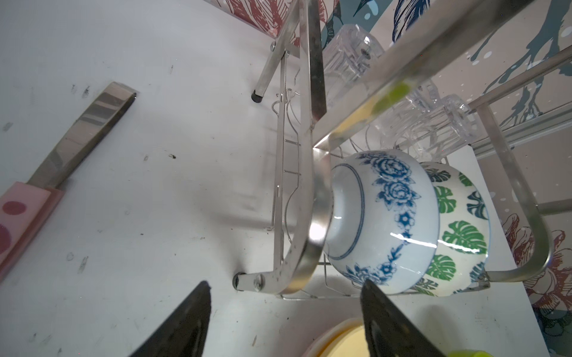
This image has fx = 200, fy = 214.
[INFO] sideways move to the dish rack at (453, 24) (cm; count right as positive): +5.0
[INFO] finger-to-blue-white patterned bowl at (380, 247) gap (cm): 7.7
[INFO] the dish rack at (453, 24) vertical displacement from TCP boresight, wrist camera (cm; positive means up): +9.8
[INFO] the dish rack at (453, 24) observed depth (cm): 5.9
